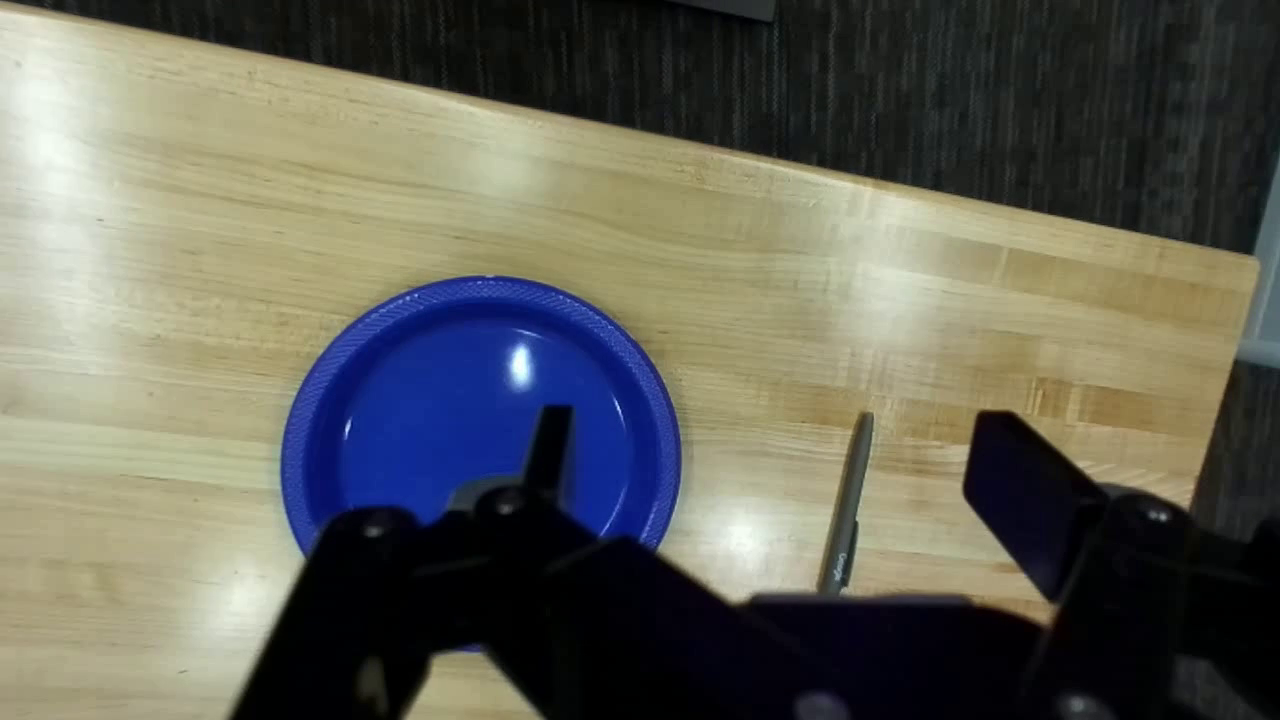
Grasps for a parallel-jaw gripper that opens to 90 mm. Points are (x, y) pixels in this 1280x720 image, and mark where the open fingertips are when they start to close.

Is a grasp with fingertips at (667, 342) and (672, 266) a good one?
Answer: No

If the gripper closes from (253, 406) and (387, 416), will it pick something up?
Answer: Yes

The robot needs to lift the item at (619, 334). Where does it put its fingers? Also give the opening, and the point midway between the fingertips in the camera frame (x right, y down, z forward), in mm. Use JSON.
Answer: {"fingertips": [[495, 334], [498, 256]], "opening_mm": 45, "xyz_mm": [-82, -37, 419]}

